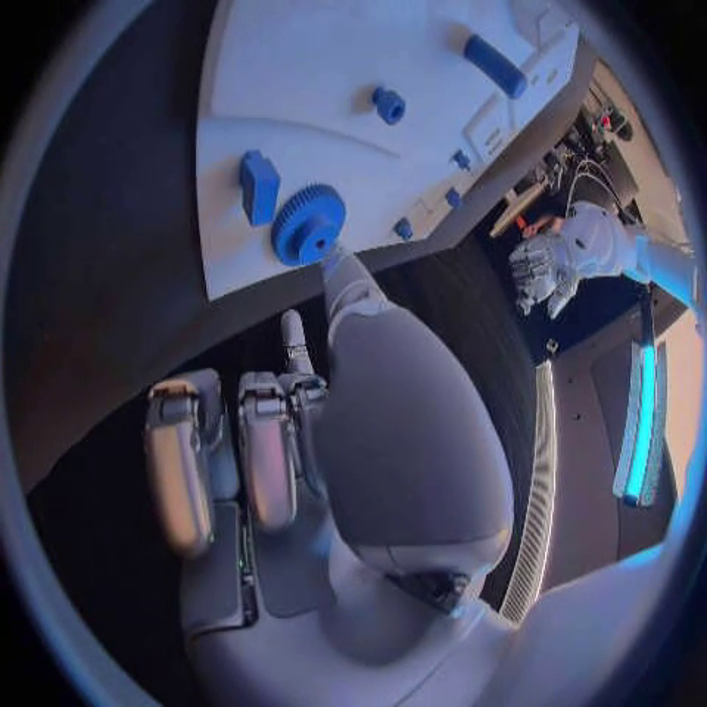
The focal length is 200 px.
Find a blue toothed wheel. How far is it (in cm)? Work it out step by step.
Location: (305, 229)
Edges: (285, 262), (330, 188)
Span in pixels = √((330 − 285)² + (262 − 188)²) = 87 px
Physical span ≈ 5.4 cm
Depth = focal length × physical span ÷ span in pixels = 200 × 5.4 ÷ 87 = 12.4 cm
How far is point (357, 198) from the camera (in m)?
0.150
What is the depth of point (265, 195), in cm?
7.0
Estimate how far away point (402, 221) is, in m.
0.231
